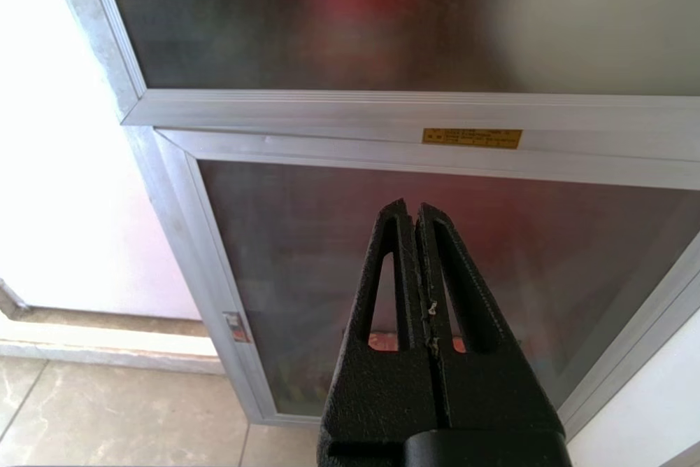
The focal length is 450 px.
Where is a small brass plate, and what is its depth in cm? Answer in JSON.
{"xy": [472, 138], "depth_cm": 41.0}
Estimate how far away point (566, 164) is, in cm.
42.6
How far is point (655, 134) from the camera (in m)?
0.399
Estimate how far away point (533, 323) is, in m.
0.657
